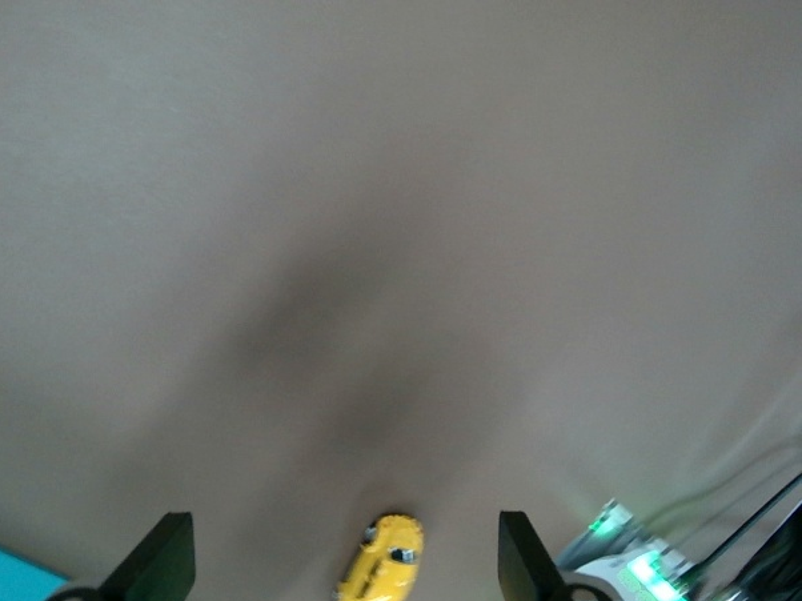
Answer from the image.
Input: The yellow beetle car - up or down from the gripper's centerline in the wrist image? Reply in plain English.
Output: Down.
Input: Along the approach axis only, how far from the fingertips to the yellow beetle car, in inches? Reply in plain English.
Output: The yellow beetle car: 9.4 inches.
